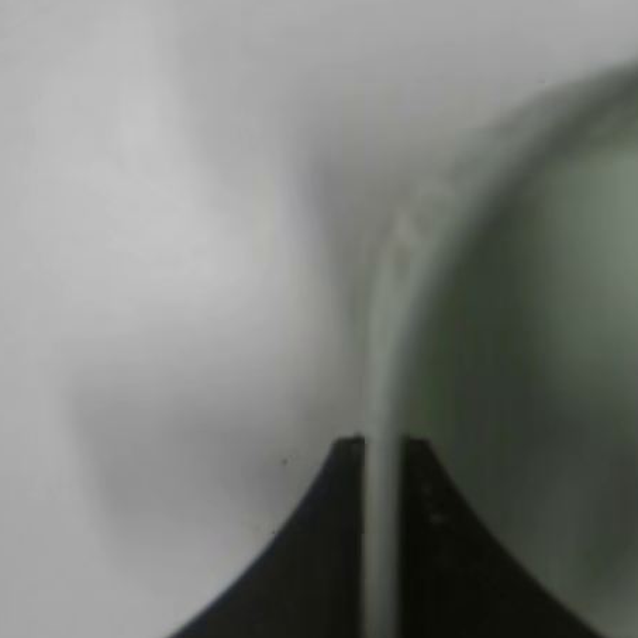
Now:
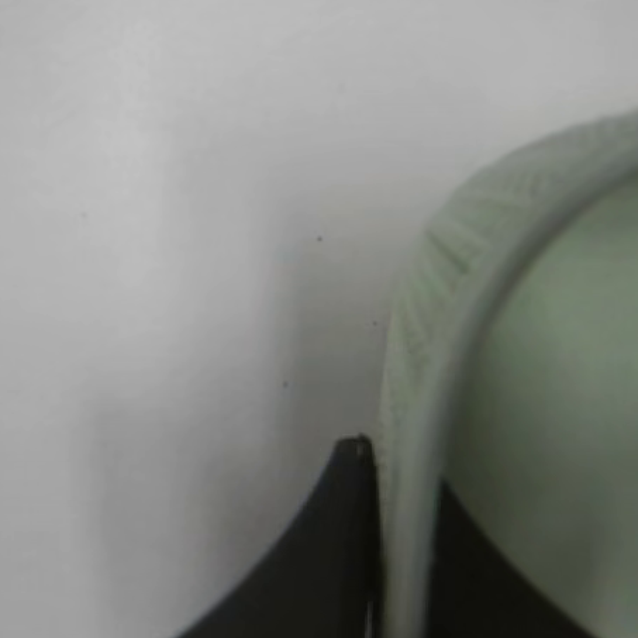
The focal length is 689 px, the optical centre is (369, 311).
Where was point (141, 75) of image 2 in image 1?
out of view
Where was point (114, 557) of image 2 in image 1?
out of view
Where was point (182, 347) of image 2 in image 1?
out of view
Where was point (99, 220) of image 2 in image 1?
out of view
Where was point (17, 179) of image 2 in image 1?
out of view
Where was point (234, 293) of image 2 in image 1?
out of view
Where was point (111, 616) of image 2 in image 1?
out of view
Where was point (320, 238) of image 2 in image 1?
out of view
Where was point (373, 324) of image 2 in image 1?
out of view
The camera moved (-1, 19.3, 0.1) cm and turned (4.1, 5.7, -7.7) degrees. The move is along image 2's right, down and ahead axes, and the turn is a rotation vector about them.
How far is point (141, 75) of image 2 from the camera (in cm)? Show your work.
Same point in image 1: out of view, so can't triangulate
Depth by eye ≈ 16.5 cm
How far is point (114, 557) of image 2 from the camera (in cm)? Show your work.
Same point in image 1: out of view, so can't triangulate
Depth by eye ≈ 18.7 cm
